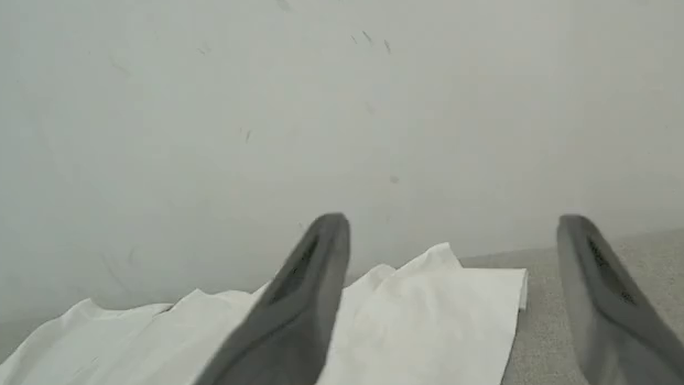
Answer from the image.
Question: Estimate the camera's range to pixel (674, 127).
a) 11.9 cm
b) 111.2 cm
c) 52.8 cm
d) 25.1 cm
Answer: c

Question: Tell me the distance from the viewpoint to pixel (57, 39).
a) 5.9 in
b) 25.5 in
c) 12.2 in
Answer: b

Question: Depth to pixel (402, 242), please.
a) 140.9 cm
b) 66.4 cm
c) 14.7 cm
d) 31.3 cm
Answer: b

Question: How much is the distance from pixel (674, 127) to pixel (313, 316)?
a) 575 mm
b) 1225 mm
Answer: a

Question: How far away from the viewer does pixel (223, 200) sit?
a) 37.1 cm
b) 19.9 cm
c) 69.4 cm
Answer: c

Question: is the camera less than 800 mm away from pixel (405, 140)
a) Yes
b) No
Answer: a

